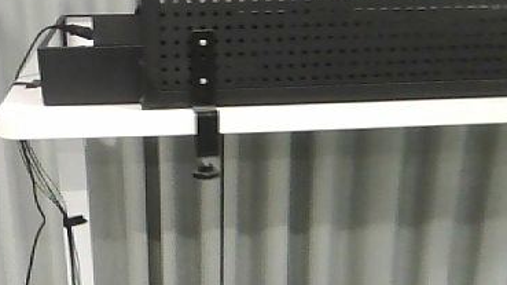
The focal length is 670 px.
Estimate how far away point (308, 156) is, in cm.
163.4
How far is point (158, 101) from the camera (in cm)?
84.3
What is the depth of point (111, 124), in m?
0.828
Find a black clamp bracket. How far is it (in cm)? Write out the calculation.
Pixel: (204, 53)
Edge pixels: (202, 30), (209, 179)
Apparent size = sqrt((209 - 202)**2 + (179 - 30)**2) = 149 px
True size ~ 18.0 cm
Depth = focal length * true size / apparent size = 670 * 18.0 / 149 = 80.9 cm
